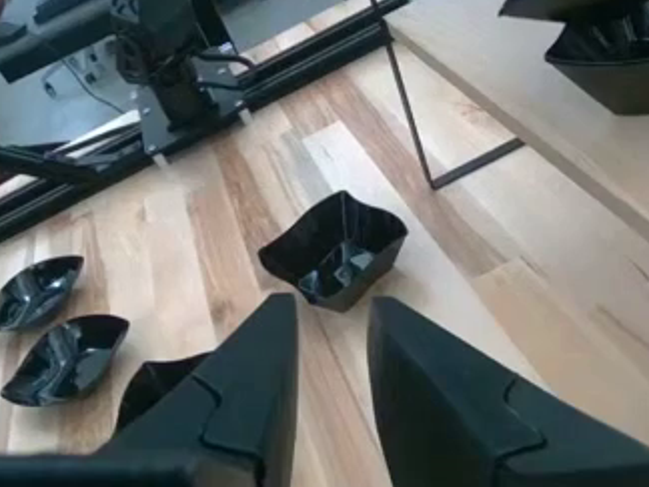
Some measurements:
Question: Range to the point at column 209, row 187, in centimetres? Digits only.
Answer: 67.0

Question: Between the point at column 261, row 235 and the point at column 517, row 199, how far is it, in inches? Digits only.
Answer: 8.5

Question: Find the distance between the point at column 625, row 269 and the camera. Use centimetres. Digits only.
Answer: 41.0

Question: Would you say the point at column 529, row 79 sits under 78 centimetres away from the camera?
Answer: yes

